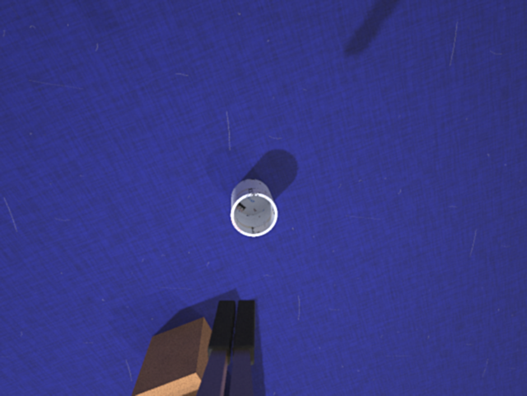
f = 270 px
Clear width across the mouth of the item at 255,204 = 3.5 centimeters
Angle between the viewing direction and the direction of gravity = 20°
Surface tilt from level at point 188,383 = 0°
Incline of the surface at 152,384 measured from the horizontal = 89°
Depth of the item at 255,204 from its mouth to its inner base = 4.2 centimeters
